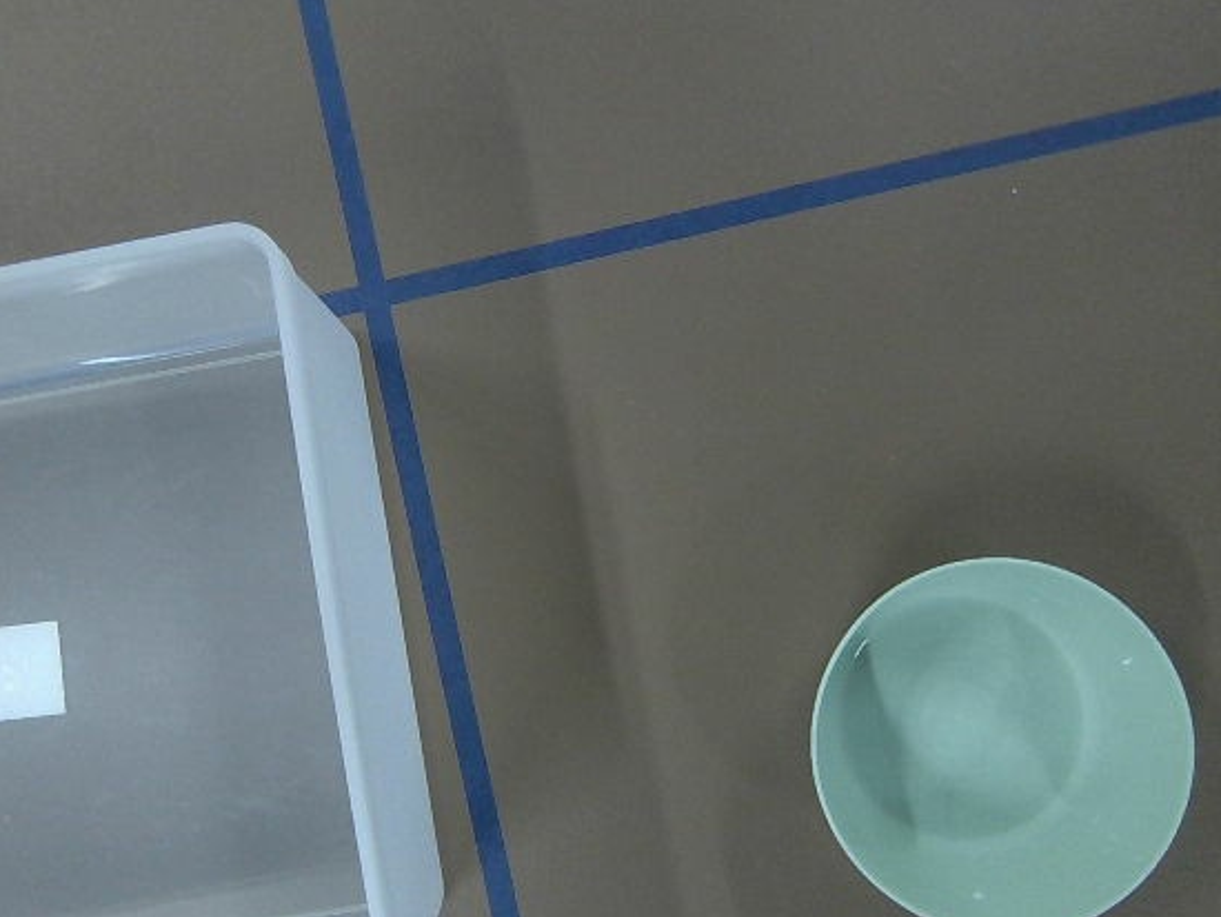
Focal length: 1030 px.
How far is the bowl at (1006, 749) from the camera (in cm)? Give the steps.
Physical span ≈ 12.2 cm
Edges: (811, 747), (1193, 747)
Span in pixels = 1193 - 811 = 382 px
Distance from the camera = focal length * physical span / span in pixels = 1030 * 12.2 / 382 = 32.9 cm
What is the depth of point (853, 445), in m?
0.379
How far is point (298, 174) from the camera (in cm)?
39.1
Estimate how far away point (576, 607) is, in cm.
38.0
